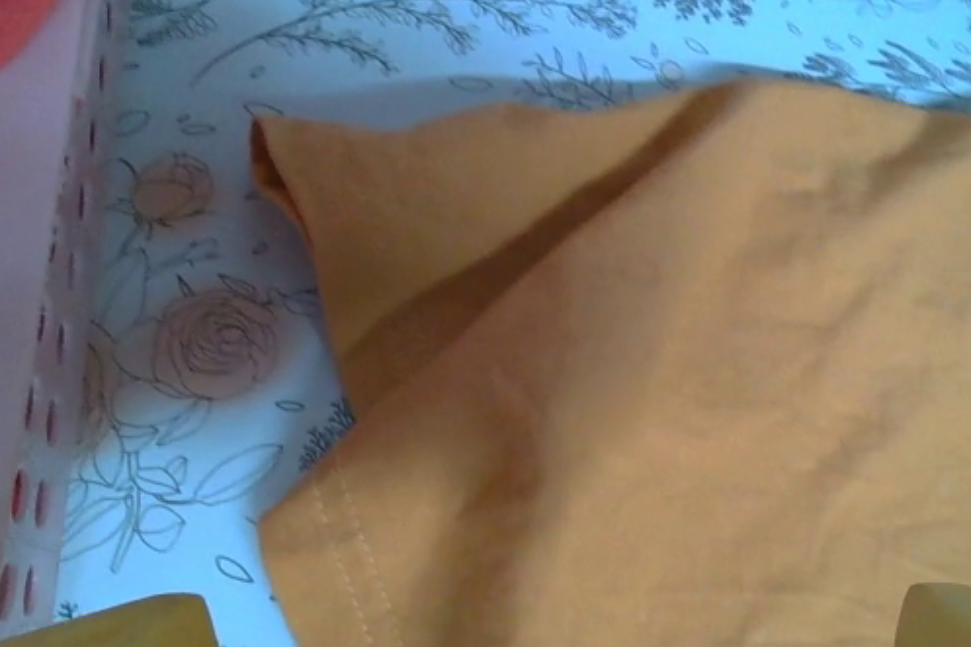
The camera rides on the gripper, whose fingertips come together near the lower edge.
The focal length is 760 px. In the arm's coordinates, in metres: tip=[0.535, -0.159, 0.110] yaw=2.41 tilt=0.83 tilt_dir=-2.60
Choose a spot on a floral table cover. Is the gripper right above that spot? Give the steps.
Floral table cover: pixel (366, 0)
Going straight down, the gripper lands at: (436, 615)
Gap right in the image ~ -0.027 m
Gap up in the image ~ 0.162 m
Image right, in the arm's axes = (cos(yaw), sin(yaw)) = (cos(2.41), sin(2.41)) = (-0.744, 0.668)
Image up, in the arm's axes = (-sin(yaw), cos(yaw)) = (-0.668, -0.744)
Move = gap right * image right + gap up * image up = -0.027 * (-0.744, 0.668) + 0.162 * (-0.668, -0.744) = (-0.088, -0.139) m
Goal = tip + move = (0.535, -0.159) + (-0.088, -0.139) = (0.447, -0.298) m
Distance to move = sqrt((-0.088)**2 + (-0.139)**2) = 0.165 m
Lined up (within 0.02 m)? 0.165 >= 0.02, so no
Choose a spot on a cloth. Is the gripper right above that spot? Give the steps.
Cloth: pixel (714, 368)
Going straight down, the gripper lands at: (436, 615)
Gap right in the image ~ 0.074 m
Gap up in the image ~ 0.063 m
Image right, in the arm's axes = (cos(yaw), sin(yaw)) = (cos(2.41), sin(2.41)) = (-0.744, 0.668)
Image up, in the arm's axes = (-sin(yaw), cos(yaw)) = (-0.668, -0.744)
Move = gap right * image right + gap up * image up = 0.074 * (-0.744, 0.668) + 0.063 * (-0.668, -0.744) = (-0.097, 0.003) m
Goal = tip + move = (0.535, -0.159) + (-0.097, 0.003) = (0.438, -0.156) m
Distance to move = sqrt((-0.097)**2 + 0.003**2) = 0.097 m
Lined up (within 0.02 m)? 0.097 >= 0.02, so no
